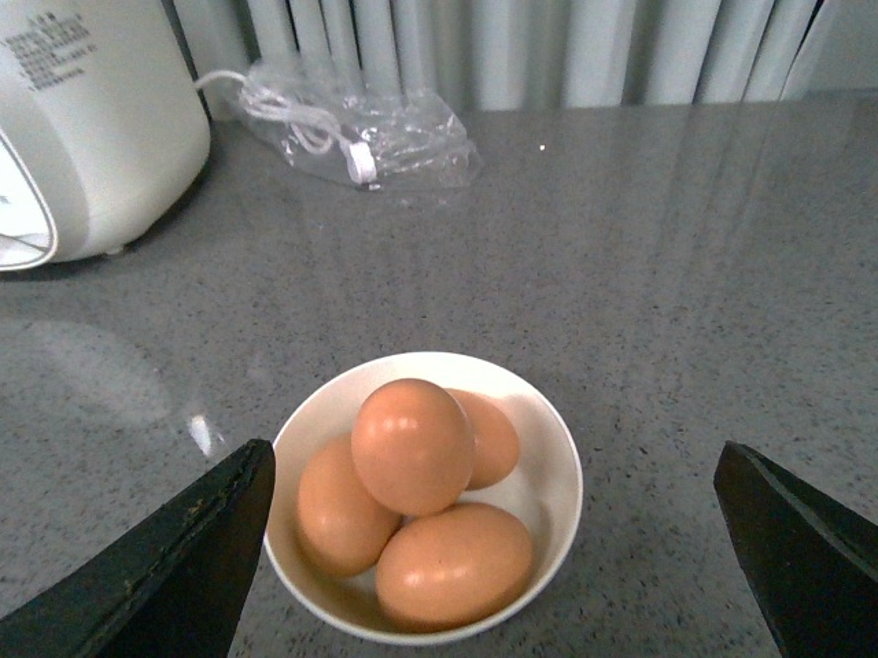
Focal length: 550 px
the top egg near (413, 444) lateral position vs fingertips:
16 millimetres to the left
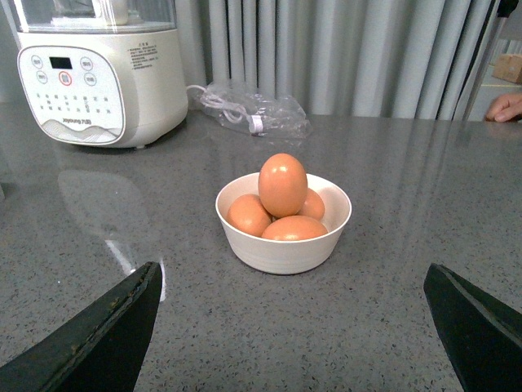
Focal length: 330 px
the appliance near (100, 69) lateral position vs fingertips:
214 millimetres to the left
